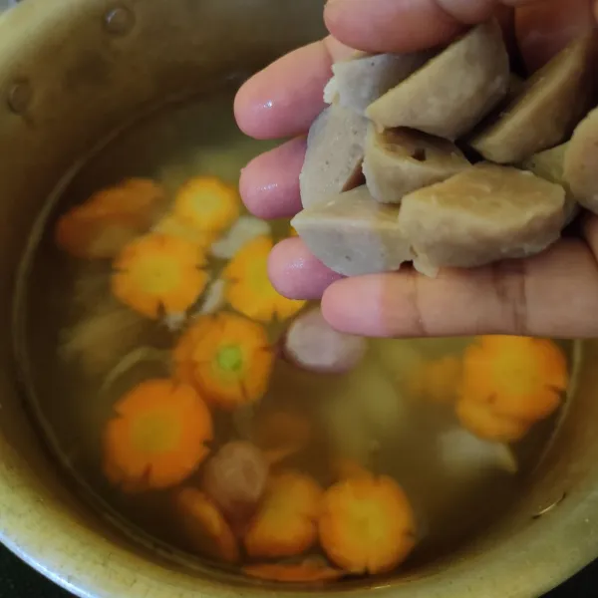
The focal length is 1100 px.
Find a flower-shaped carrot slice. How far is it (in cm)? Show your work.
Location: (156, 437)
Edge pixels: (115, 484), (194, 391)
Apparent size = √((194 - 115)² + (484 - 391)²) = 122 px
Real size ≈ 3.5 cm
Distance = focal length × real size / apparent size = 1100 × 3.5 / 122 = 31.6 cm
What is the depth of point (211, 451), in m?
0.314
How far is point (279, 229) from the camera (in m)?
0.357
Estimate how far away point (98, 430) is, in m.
0.321
